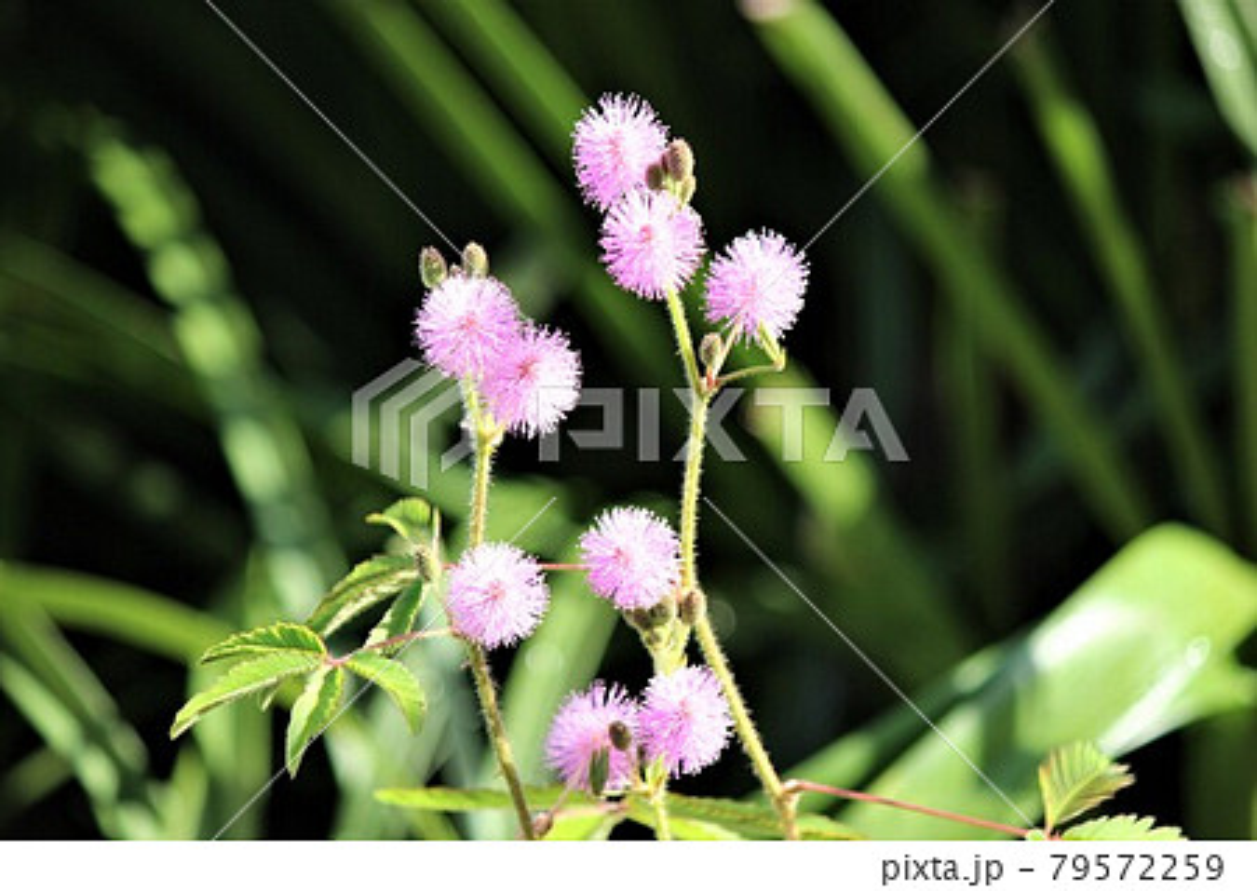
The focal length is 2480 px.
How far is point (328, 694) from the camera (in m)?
0.360
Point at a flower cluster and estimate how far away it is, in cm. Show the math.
Position in the image: (674, 224)
Edge pixels: (576, 124), (783, 330)
Apparent size = √((783 − 576)² + (330 − 124)²) = 292 px
Physical size ≈ 4.2 cm
Depth = focal length × physical size / apparent size = 2480 × 4.2 / 292 = 35.7 cm
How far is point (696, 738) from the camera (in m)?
0.349
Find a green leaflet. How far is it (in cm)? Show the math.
Position in the image: (244, 682)
Edge pixels: (171, 724), (308, 652)
Apparent size = √((308 − 171)² + (724 − 652)²) = 155 px
Physical size ≈ 2.2 cm
Depth = focal length × physical size / apparent size = 2480 × 2.2 / 155 = 35.2 cm
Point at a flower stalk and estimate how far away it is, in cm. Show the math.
Position in the image: (691, 576)
Edge pixels: (669, 297), (791, 839)
Apparent size = √((791 − 669)² + (839 − 297)²) = 556 px
Physical size ≈ 8.3 cm
Depth = focal length × physical size / apparent size = 2480 × 8.3 / 556 = 37.0 cm
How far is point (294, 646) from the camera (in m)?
0.360
